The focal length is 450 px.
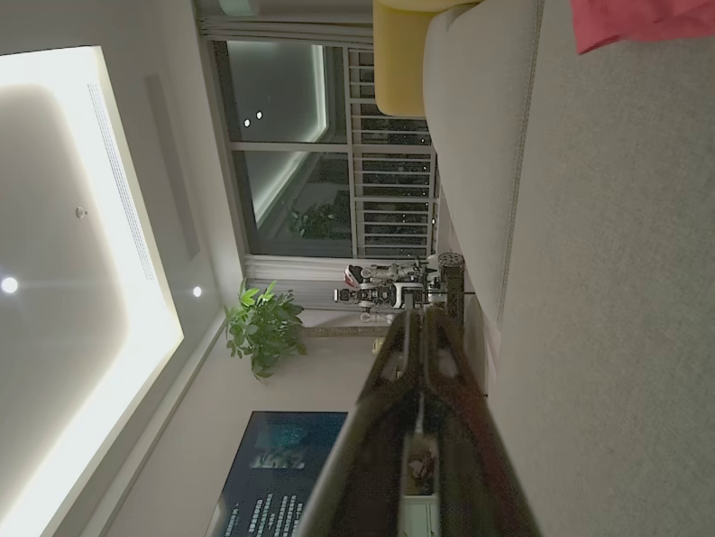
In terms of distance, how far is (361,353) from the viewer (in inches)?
156.46

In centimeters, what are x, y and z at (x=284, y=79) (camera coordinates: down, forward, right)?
(-166.8, 409.1, -63.4)

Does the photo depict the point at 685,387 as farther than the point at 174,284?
No

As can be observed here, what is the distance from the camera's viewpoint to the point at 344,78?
3.986m

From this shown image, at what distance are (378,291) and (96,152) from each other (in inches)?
80.97

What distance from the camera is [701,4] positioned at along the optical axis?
4.89 inches

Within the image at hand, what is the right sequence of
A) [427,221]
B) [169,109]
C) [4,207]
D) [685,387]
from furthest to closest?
[427,221] → [169,109] → [4,207] → [685,387]

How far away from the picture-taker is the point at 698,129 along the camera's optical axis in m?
0.161

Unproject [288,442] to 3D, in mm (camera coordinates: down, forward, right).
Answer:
(1230, 3174, -485)

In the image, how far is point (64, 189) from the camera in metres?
2.827

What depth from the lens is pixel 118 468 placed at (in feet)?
10.119

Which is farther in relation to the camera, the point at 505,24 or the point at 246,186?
the point at 246,186

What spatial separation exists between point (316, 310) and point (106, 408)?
1.798 meters

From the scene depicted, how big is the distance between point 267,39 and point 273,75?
39.2 centimetres

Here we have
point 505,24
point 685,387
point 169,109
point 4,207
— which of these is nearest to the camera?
point 685,387

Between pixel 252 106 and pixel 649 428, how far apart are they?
14.599 feet

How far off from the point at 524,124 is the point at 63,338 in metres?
3.060

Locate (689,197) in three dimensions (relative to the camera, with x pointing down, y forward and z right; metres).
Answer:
(-0.030, 0.166, 0.135)

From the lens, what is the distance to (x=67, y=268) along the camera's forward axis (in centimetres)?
286.2

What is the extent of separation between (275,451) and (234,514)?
48.0cm

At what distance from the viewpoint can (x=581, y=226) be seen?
258mm

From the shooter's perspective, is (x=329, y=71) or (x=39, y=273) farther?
(x=329, y=71)

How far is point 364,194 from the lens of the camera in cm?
440.4
